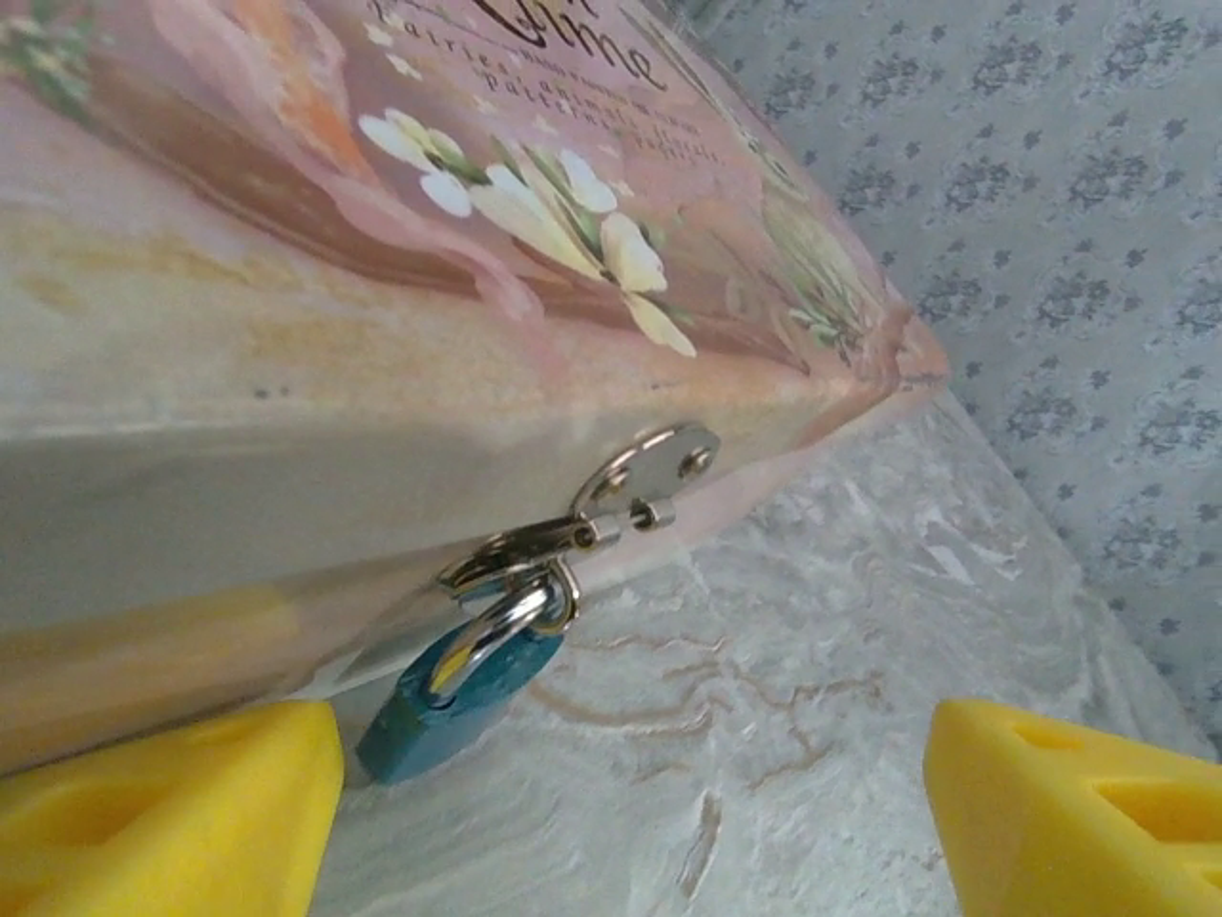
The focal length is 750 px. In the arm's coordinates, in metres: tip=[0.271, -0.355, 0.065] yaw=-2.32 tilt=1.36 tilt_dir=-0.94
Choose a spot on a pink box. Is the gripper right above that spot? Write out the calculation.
Pink box: at (382, 230)
Spot straight below the gripper: (430, 855)
Error right in the image ≈ -0.056 m
Error up in the image ≈ 0.008 m
Image right, in the arm's axes = (cos(yaw), sin(yaw)) = (cos(-2.32), sin(-2.32)) = (-0.681, -0.732)
Image up, in the arm's axes = (-sin(yaw), cos(yaw)) = (0.732, -0.681)
Move = error right × image right + error up × image up = -0.056 × (-0.681, -0.732) + 0.008 × (0.732, -0.681) = (0.044, 0.036) m
New position = tip + move = (0.271, -0.355) + (0.044, 0.036) = (0.315, -0.319) m
Length of the move = √(0.044² + 0.036²) = 0.057 m
Lined up (within 0.02 m)? 0.057 ≥ 0.02, so no
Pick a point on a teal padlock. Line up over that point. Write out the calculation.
Teal padlock: at (459, 698)
Spot straight below the gripper: (430, 855)
Error right in the image ≈ -0.017 m (measured in the arm's xy plane; from this camera angle, the point appears right of the landing spot)
Error up in the image ≈ 0.008 m
Image right, in the arm's axes = (cos(yaw), sin(yaw)) = (cos(-2.32), sin(-2.32)) = (-0.681, -0.732)
Image up, in the arm's axes = (-sin(yaw), cos(yaw)) = (0.732, -0.681)
Move = error right × image right + error up × image up = -0.017 × (-0.681, -0.732) + 0.008 × (0.732, -0.681) = (0.017, 0.007) m
New position = tip + move = (0.271, -0.355) + (0.017, 0.007) = (0.288, -0.348) m
Length of the move = √(0.017² + 0.007²) = 0.018 m
Lined up to begin with (within 0.02 m)? 0.018 < 0.02, so yes
